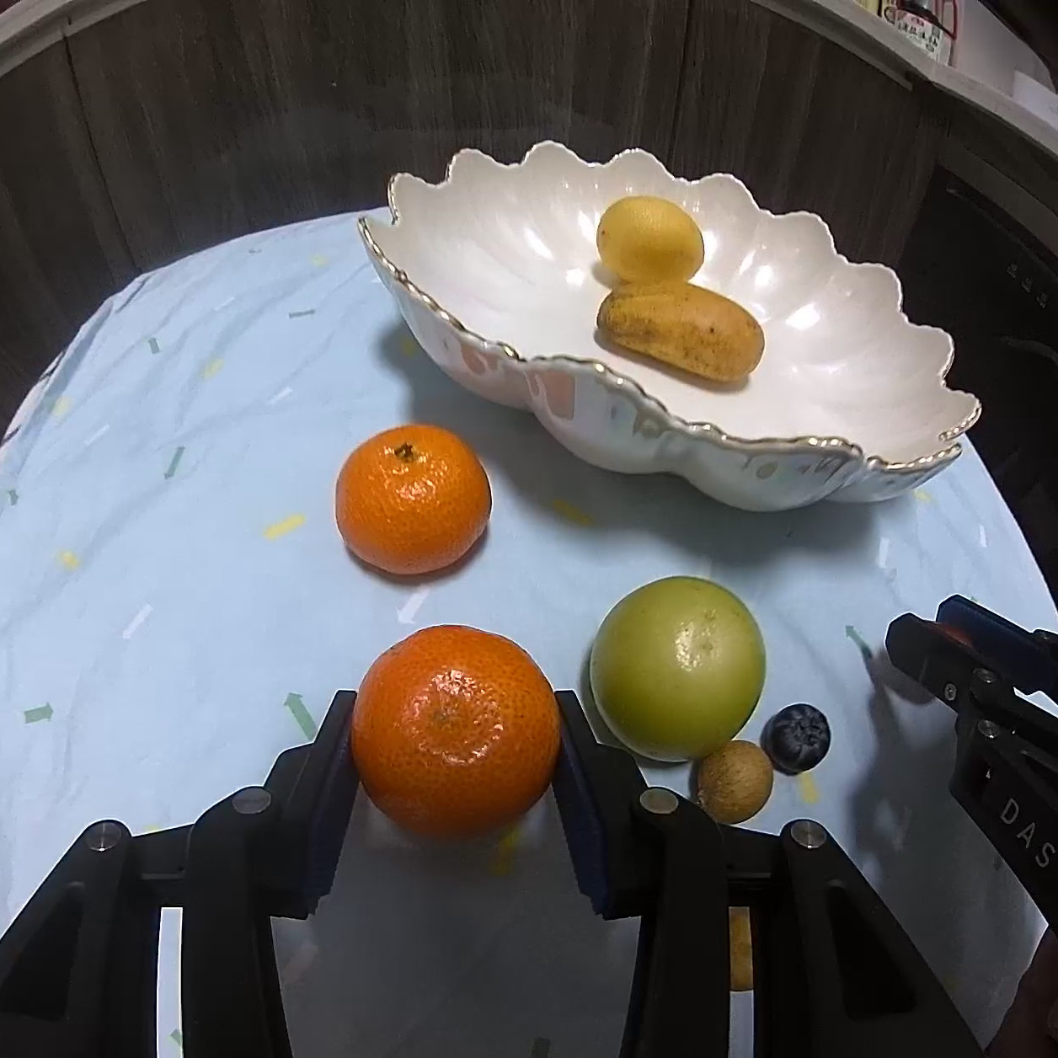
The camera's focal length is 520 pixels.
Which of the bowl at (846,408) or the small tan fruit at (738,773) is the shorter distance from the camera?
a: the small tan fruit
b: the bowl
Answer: a
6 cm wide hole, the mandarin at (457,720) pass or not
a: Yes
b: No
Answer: a
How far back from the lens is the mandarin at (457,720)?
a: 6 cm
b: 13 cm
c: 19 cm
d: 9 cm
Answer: d
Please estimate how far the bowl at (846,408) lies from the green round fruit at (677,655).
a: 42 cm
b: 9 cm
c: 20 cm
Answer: c
